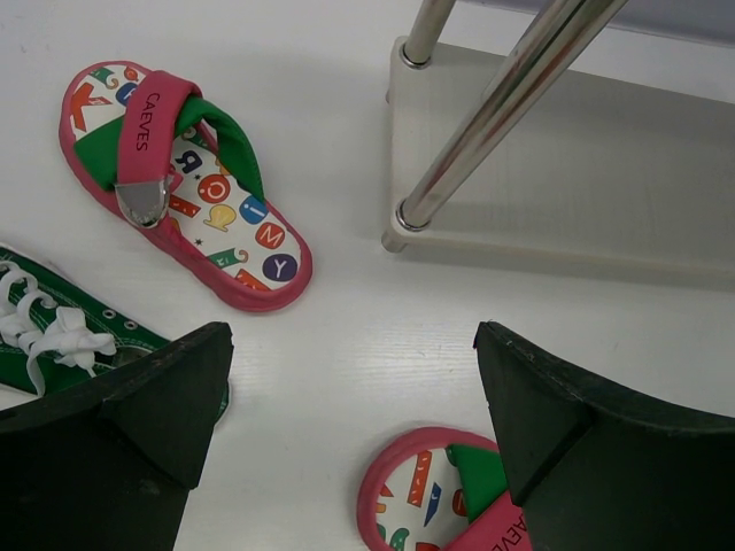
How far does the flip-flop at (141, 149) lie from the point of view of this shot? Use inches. ~13 in
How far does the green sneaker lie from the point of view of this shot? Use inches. ~11 in
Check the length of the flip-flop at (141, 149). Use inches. ~10 in
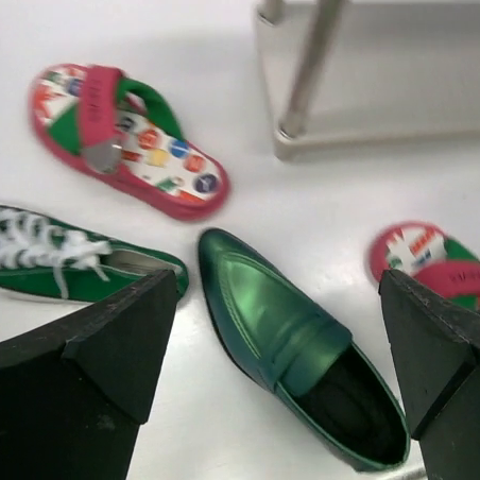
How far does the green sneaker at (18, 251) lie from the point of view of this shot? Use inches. ~16 in
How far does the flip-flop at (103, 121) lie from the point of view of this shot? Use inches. ~17 in
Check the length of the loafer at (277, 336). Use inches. ~11 in
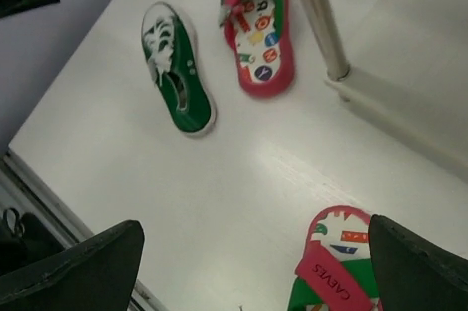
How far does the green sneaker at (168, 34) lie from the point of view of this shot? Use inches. ~23 in
